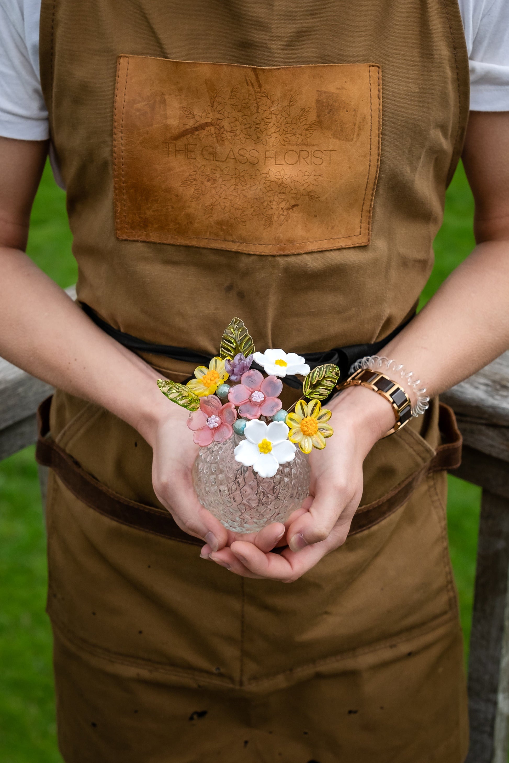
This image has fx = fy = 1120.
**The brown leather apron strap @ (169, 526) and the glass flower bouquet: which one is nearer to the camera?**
the glass flower bouquet

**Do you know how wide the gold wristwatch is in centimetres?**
about 5.8cm

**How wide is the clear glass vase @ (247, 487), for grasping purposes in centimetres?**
about 8.7cm

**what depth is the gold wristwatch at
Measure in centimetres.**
about 89.5cm

